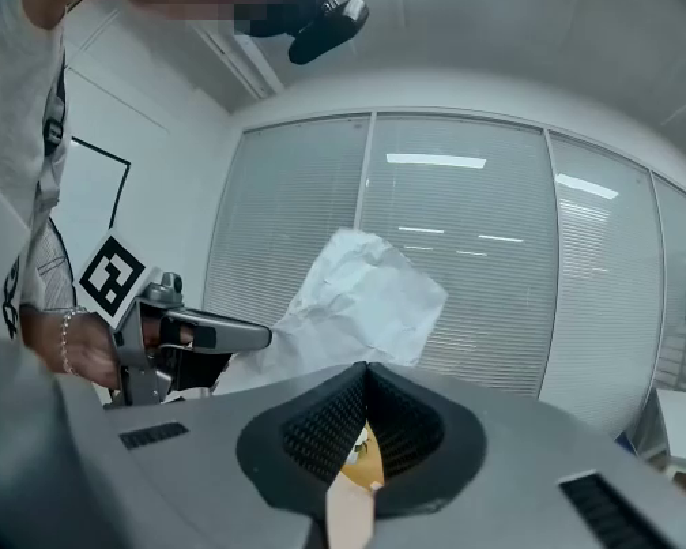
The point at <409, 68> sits 1.111 m from the camera.
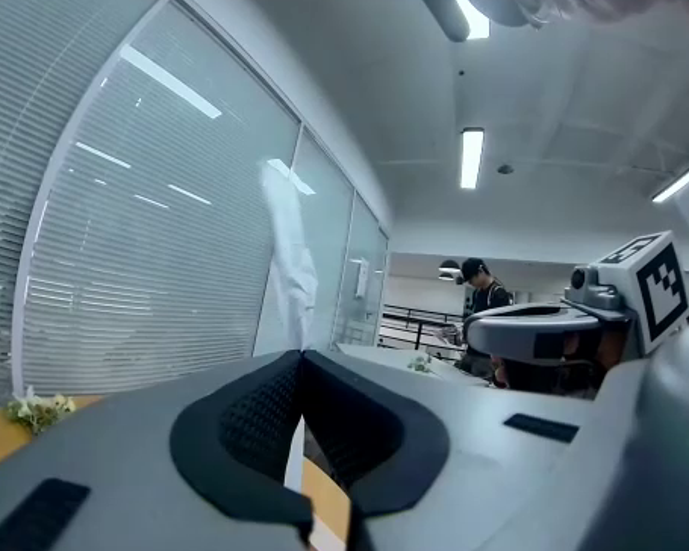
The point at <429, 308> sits 6.720 m from the camera.
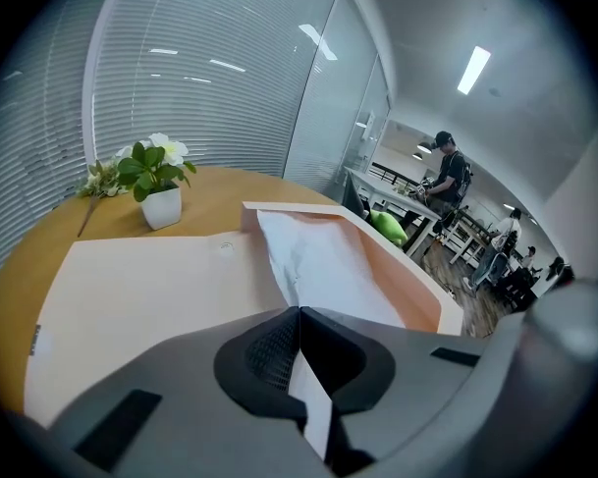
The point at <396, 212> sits 3.677 m from the camera.
